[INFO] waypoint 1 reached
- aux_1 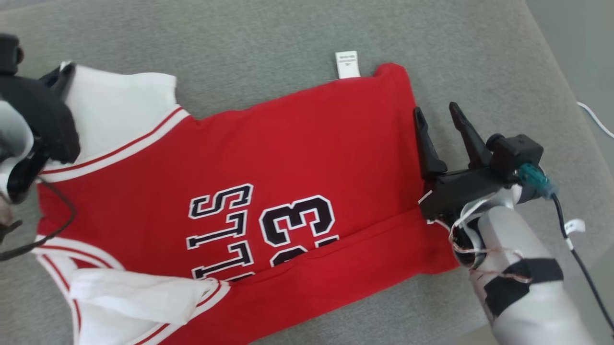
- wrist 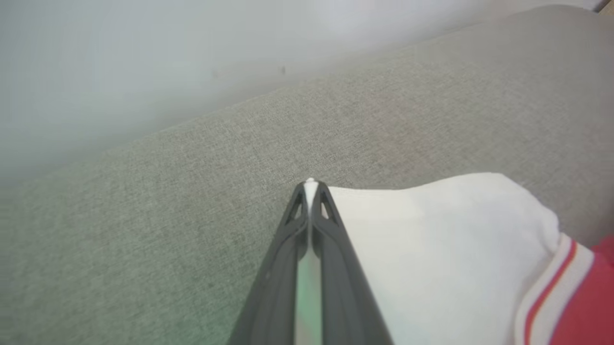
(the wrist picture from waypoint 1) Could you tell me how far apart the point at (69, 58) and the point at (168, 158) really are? roughly 0.162 meters
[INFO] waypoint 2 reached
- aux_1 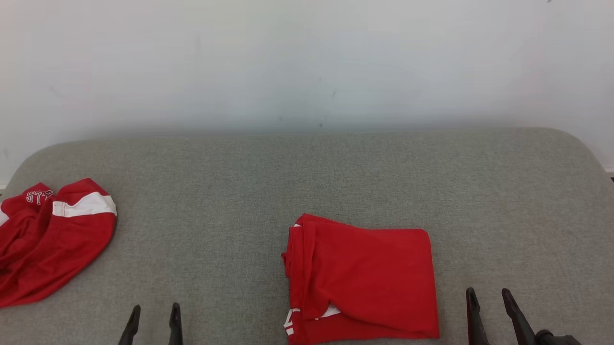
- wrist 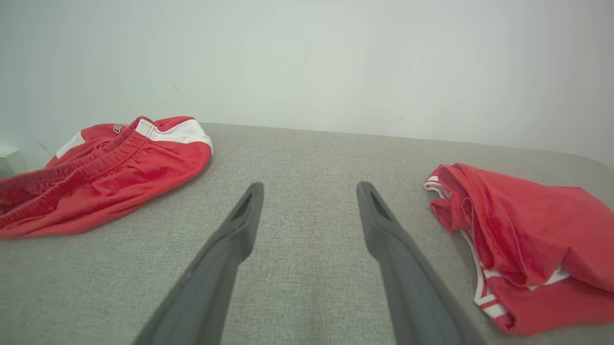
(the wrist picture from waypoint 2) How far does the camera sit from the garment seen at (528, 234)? roughly 0.191 meters
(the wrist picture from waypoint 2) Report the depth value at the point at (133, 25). roughly 0.519 meters
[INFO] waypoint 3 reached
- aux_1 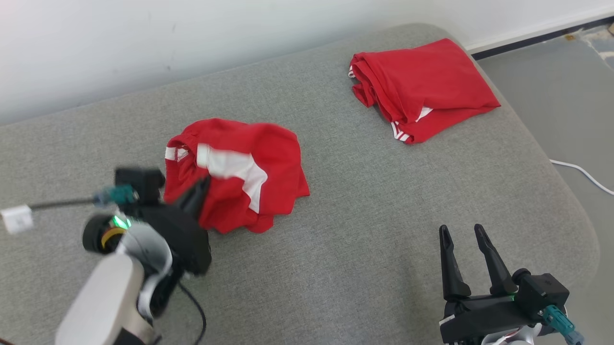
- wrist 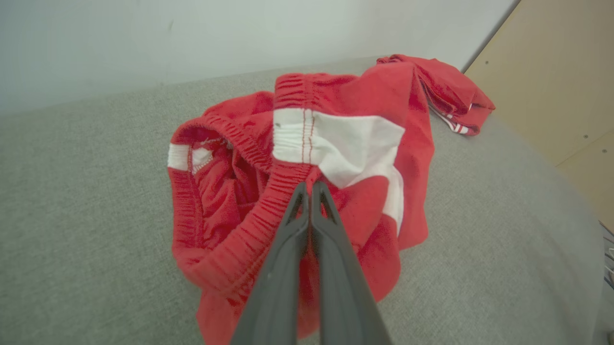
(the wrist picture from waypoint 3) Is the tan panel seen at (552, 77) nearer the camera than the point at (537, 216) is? no
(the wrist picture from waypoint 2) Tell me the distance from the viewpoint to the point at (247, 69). roughly 0.571 meters
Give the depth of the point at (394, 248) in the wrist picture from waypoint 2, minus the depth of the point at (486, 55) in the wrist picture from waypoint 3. -0.871 meters
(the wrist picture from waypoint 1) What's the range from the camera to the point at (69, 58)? roughly 0.192 meters
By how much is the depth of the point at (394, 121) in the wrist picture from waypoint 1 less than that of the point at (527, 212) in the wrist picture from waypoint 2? 0.045 meters
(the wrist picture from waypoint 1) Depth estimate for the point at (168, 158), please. roughly 0.145 meters
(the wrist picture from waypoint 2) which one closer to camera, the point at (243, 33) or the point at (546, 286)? the point at (546, 286)
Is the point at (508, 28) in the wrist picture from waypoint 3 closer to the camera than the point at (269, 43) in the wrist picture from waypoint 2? no
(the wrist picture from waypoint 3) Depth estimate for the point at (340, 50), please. roughly 0.559 meters
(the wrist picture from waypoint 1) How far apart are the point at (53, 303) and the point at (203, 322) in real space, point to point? roughly 0.069 meters
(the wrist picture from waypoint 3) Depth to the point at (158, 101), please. roughly 0.232 meters
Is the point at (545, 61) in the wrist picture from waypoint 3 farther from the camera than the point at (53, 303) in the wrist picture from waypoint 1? yes
